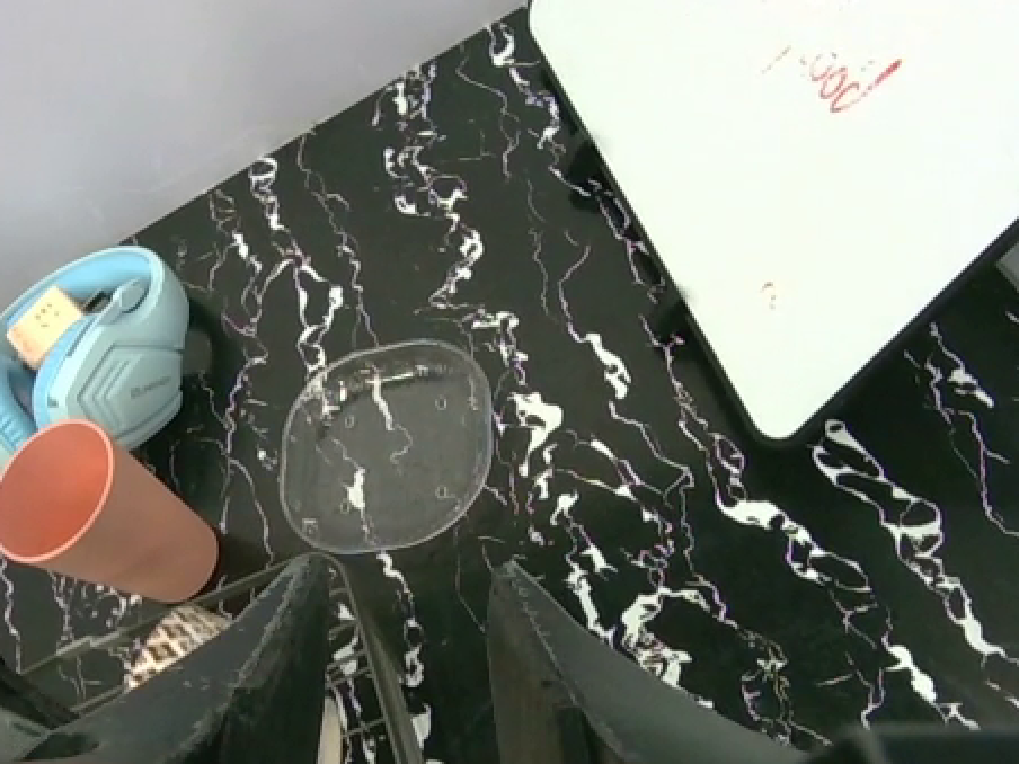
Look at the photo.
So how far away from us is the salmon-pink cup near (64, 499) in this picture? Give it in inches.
21.0 inches

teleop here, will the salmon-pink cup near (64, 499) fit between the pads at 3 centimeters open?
nope

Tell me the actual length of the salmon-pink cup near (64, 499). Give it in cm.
13.6 centimeters

